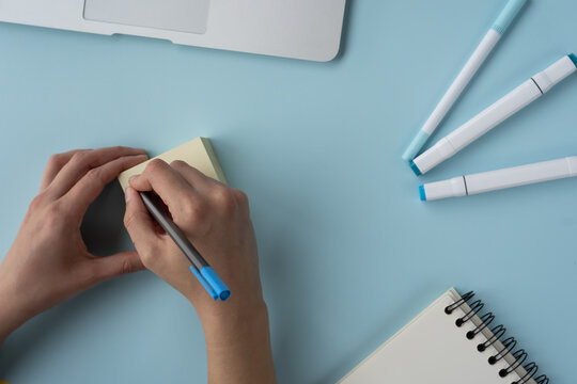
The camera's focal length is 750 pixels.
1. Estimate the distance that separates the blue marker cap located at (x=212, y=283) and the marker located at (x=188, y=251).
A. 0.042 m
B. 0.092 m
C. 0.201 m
A
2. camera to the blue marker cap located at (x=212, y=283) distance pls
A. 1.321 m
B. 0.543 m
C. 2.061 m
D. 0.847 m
B
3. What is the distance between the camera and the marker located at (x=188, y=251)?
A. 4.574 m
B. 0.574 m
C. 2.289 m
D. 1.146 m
B
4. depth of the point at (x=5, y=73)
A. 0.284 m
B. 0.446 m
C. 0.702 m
C
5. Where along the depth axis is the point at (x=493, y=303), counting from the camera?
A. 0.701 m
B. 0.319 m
A
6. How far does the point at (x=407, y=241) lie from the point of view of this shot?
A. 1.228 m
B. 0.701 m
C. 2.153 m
B
